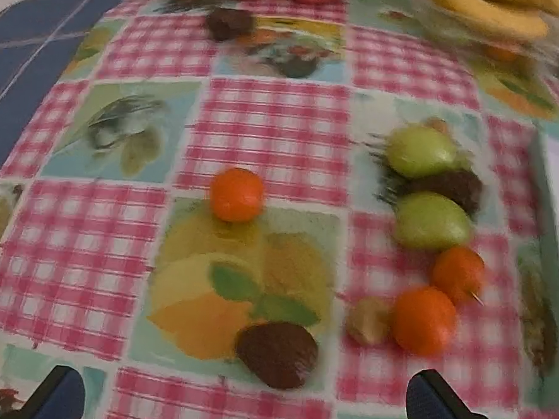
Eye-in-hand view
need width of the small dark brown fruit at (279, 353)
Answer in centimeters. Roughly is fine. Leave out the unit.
4
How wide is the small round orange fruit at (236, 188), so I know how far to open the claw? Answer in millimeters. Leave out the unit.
34
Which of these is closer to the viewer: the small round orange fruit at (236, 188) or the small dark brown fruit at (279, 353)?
small dark brown fruit
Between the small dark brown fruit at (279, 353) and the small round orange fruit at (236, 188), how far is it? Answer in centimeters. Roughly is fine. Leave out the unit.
10
